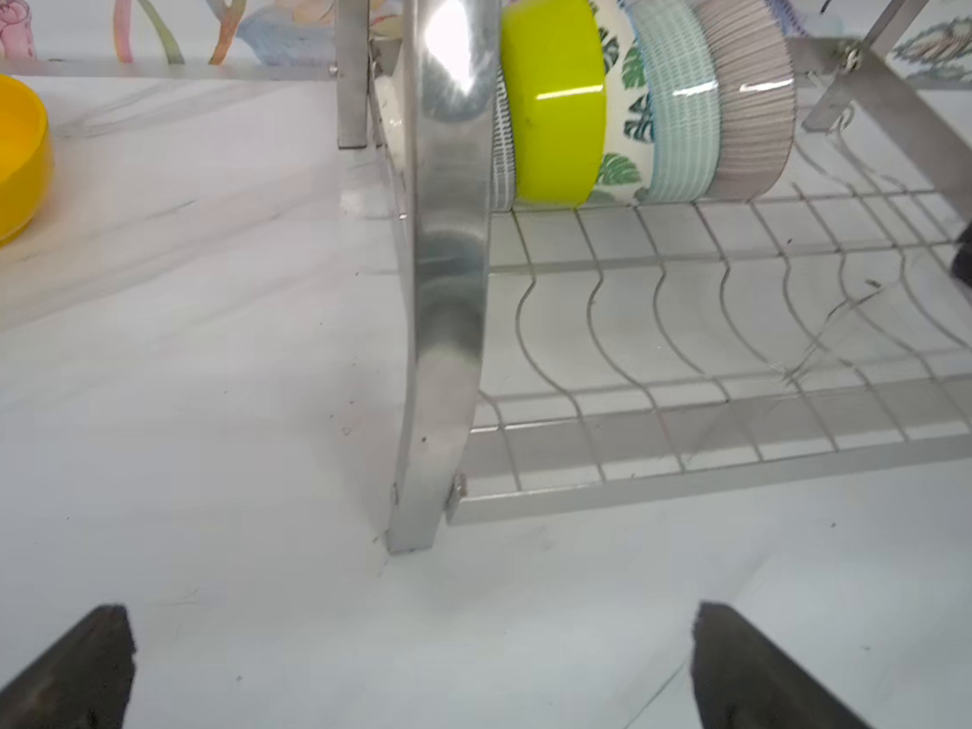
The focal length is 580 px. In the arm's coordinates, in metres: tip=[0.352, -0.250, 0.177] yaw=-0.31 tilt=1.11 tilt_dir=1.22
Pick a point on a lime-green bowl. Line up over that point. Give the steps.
Lime-green bowl: pixel (556, 94)
Where the gripper would land: (372, 728)
Error right in the image: about 0.077 m
Error up in the image: about 0.229 m
Image right, in the arm's axes = (cos(yaw), sin(yaw)) = (cos(-0.31), sin(-0.31)) = (0.952, -0.305)
Image up, in the arm's axes = (-sin(yaw), cos(yaw)) = (0.305, 0.952)
Move = error right * image right + error up * image up = 0.077 * (0.952, -0.305) + 0.229 * (0.305, 0.952) = (0.143, 0.195) m
Goal = tip + move = (0.352, -0.250) + (0.143, 0.195) = (0.495, -0.055) m
Length of the move = sqrt(0.143^2 + 0.195^2) = 0.242 m
Lined up to begin with (within 0.02 m)? 0.242 >= 0.02, so no
